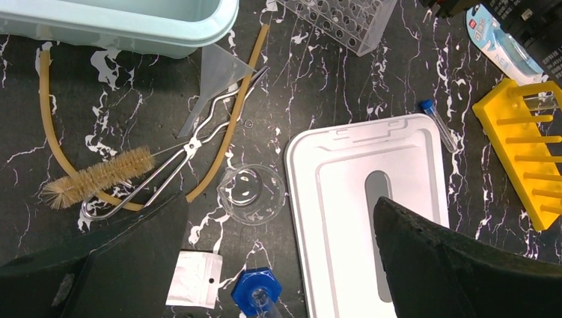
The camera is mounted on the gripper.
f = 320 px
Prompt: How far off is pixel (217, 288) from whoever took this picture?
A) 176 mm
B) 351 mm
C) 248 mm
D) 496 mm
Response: B

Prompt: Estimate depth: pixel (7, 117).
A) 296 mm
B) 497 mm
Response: A

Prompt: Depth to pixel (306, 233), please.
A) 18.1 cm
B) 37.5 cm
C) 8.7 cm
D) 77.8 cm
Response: B

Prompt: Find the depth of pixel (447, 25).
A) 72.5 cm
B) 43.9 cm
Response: B

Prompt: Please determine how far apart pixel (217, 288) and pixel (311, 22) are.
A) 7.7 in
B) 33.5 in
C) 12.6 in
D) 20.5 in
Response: C

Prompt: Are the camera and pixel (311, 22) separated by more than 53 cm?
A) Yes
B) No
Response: B

